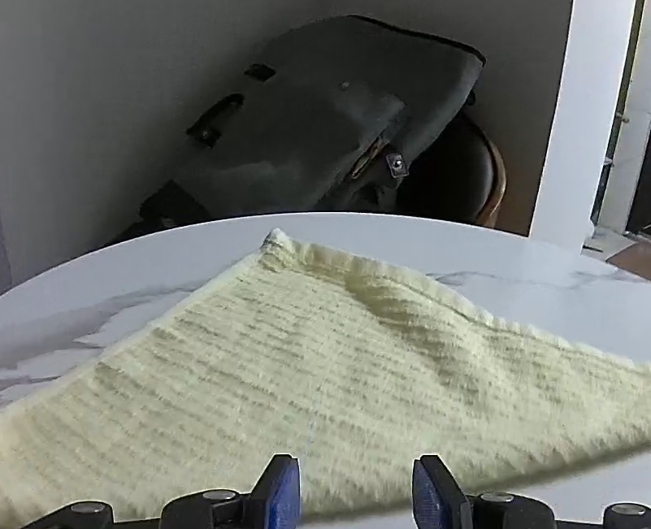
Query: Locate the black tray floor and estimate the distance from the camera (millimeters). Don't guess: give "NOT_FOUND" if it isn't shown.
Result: NOT_FOUND
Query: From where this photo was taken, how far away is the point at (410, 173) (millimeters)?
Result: roughly 819mm
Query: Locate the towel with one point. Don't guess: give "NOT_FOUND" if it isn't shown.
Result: (335, 369)
